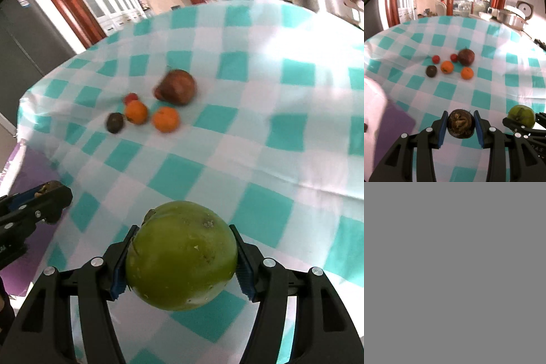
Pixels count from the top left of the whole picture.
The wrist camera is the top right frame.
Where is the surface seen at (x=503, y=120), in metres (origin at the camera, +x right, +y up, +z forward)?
(0.092, -0.056, 0.138)

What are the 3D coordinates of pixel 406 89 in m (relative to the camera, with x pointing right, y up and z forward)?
(-0.167, 0.006, 0.260)

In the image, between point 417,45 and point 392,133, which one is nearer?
point 392,133

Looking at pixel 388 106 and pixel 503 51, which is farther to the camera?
pixel 503 51

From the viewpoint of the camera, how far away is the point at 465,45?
12.68 inches

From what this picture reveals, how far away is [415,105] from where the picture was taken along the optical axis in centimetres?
23.0

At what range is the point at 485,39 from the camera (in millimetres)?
303

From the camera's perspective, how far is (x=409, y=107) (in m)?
0.23

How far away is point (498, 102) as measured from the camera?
239 millimetres

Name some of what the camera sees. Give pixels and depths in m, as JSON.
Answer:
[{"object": "checked tablecloth", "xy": [490, 78], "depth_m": 0.289}, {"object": "dark brown fruit", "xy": [460, 124], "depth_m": 0.098}, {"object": "purple board", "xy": [396, 130], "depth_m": 0.182}]

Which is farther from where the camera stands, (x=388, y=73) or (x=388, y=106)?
(x=388, y=73)

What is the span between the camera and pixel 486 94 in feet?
0.83

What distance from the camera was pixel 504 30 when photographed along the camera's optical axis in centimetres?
26.2

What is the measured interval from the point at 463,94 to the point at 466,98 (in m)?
0.01

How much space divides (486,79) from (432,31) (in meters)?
0.32

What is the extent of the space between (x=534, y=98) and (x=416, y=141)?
1.123 ft

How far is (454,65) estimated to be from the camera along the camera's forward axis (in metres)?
0.32

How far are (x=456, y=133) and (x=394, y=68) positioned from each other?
33.4cm
